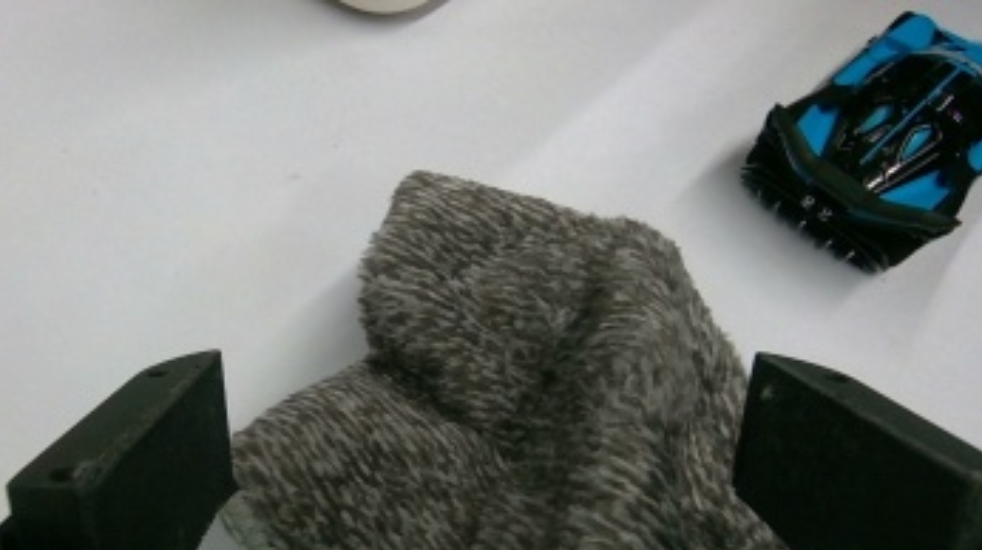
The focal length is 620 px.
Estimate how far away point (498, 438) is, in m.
0.15
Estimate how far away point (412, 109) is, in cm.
24.9
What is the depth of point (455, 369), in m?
0.15
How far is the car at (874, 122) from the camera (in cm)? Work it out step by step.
Actual size ≈ 6.2 cm
Opposite edges: (824, 83), (967, 195)
Apparent size = √((967 - 824)² + (195 - 83)²) = 182 px
Depth = focal length × actual size / apparent size = 620 × 6.2 / 182 = 21.1 cm
